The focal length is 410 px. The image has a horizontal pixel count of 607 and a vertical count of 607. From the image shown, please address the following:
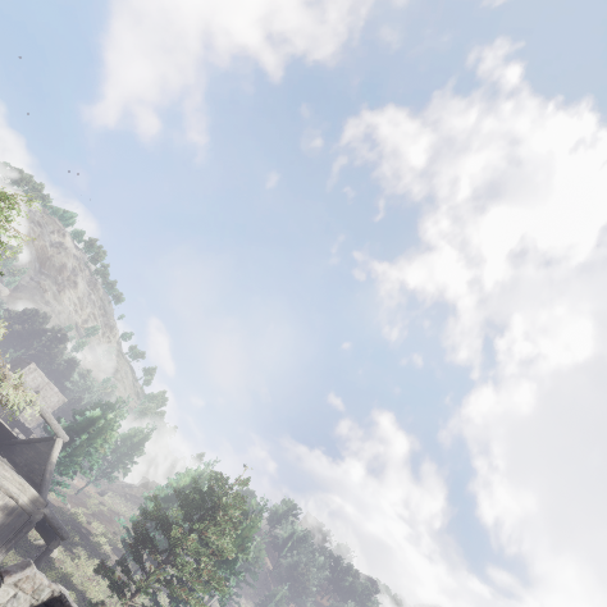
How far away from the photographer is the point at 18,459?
81.6 ft

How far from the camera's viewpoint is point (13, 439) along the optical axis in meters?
26.4

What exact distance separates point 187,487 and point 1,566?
17.3 metres

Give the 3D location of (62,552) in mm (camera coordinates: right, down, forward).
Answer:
(-18430, 19510, 32710)

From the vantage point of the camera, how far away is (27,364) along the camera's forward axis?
4718cm

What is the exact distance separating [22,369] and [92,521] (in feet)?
59.5

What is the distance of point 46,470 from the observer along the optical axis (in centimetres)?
2303

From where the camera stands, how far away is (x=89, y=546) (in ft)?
129

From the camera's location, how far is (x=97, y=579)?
3301cm

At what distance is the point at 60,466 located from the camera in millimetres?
30430

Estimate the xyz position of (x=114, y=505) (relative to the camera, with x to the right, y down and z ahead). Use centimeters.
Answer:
(-3038, 3347, 6873)

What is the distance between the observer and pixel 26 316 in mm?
80556

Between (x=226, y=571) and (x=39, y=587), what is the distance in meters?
22.7

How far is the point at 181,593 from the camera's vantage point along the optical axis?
20269mm

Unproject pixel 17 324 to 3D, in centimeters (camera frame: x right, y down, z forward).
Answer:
(-5053, 435, 7844)

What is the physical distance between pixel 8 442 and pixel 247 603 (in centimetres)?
6414

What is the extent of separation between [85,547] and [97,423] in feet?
46.9
